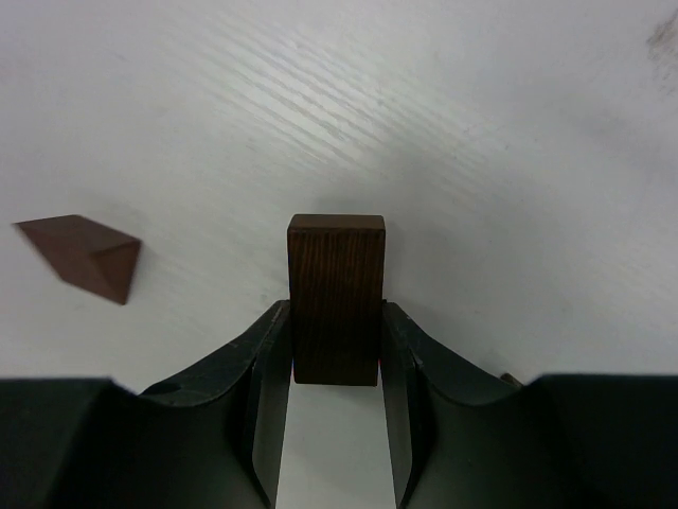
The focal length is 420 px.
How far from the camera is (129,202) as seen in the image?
0.516 feet

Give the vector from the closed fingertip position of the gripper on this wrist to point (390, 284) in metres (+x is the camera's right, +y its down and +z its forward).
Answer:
(0.020, -0.009, 0.003)

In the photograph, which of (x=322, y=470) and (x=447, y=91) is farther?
(x=322, y=470)

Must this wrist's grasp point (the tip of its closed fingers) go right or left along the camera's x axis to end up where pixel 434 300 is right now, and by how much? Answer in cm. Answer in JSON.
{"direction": "right", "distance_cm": 3.6}

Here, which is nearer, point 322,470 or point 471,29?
point 471,29

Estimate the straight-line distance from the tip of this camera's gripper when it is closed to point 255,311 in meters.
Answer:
0.03

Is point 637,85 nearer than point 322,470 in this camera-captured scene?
Yes

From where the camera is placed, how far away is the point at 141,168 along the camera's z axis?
154 mm

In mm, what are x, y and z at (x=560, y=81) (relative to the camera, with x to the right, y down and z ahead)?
(73, -56, 134)

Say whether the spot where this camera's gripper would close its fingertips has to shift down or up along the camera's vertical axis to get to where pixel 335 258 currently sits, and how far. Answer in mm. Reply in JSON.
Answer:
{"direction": "up", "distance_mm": 19}

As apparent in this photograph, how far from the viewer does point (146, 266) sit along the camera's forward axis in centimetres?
16.1

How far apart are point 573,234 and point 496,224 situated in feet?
0.09

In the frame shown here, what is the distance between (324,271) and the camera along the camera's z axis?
0.440 feet

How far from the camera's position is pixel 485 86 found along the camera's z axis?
0.14 meters

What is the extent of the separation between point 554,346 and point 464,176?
2.75 inches

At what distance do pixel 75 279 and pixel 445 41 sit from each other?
5.98 inches

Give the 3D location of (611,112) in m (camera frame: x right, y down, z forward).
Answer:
(0.090, -0.046, 0.135)

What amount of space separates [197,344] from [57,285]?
0.06 meters

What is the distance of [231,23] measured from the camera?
0.14m

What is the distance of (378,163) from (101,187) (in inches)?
4.13

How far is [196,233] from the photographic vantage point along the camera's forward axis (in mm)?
157

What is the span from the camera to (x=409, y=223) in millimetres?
148

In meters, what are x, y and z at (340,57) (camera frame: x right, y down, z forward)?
(0.002, -0.066, 0.140)

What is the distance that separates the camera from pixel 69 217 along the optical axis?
6.14 inches

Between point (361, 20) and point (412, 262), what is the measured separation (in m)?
0.08
